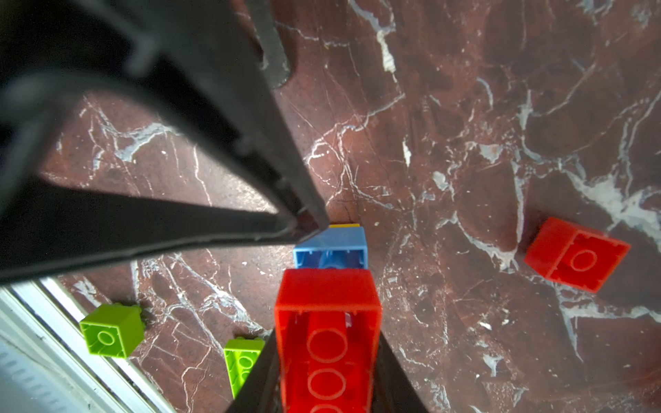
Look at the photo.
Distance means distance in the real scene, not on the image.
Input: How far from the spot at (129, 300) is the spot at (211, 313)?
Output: ~7.2 cm
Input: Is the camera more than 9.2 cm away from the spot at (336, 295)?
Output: Nope
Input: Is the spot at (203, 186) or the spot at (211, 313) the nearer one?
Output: The spot at (203, 186)
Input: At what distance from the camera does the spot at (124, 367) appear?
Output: ~22.5 cm
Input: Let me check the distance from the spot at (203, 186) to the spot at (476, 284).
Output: ~20.7 cm
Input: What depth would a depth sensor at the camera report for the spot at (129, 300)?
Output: ~19.9 cm
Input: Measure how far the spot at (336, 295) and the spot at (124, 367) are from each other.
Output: ~28.1 cm
